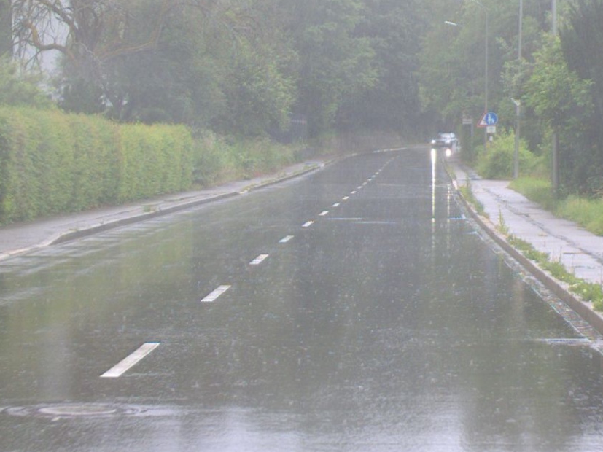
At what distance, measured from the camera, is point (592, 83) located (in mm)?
58477

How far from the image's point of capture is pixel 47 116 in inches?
2031

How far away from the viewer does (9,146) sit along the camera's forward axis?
4562cm

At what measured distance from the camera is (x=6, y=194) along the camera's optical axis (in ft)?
149

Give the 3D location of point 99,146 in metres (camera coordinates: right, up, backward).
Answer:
(-4.66, 1.81, -57.99)

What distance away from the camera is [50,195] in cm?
5076

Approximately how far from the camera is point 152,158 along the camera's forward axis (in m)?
68.5

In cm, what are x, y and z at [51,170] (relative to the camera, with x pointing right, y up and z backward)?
(-506, 111, -5074)

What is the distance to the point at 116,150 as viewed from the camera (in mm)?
60477

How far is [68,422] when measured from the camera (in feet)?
48.0

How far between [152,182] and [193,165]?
10922 mm

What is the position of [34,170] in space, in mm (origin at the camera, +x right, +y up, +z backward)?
(-5130, 1060, -48296)

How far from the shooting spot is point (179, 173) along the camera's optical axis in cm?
7438
